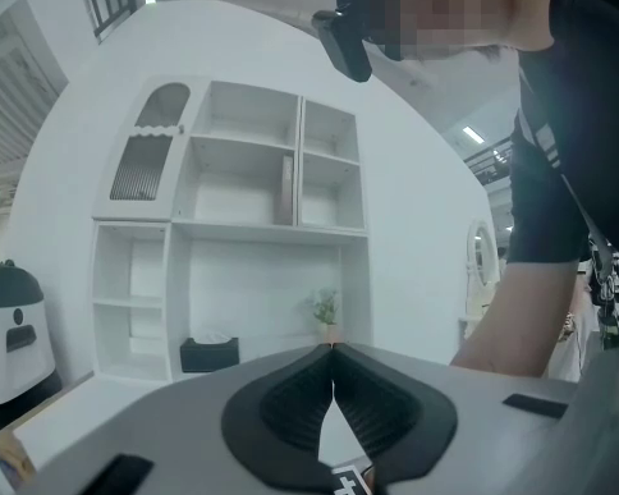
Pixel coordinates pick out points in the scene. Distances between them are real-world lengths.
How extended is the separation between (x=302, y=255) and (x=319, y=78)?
1273 mm

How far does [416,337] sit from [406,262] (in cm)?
47.9

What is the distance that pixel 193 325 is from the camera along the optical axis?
71.0cm

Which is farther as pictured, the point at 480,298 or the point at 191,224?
the point at 480,298

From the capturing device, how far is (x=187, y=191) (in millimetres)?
658

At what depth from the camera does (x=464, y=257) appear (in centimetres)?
136.2

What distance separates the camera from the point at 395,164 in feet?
3.968

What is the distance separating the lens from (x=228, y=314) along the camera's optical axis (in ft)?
2.498

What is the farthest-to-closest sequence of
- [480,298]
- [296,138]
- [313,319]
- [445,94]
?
1. [445,94]
2. [480,298]
3. [313,319]
4. [296,138]

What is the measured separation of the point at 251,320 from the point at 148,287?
1.486 feet

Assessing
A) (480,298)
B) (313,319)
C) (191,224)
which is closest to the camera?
(191,224)

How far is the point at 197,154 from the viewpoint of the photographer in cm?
69.4

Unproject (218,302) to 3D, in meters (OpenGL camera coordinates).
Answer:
(-0.384, -0.228, -0.757)

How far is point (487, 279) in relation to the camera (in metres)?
1.495

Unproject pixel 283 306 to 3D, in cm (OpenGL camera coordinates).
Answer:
(-11.9, -26.2, -83.9)

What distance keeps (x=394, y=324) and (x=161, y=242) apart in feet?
4.020

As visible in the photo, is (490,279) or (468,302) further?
(490,279)

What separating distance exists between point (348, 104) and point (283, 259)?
117.3 cm

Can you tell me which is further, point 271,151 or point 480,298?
point 480,298

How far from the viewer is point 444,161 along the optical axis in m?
1.482

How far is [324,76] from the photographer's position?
1.157 m

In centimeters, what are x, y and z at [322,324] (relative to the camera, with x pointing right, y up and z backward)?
(5.4, -32.5, -78.0)

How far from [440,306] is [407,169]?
1020mm
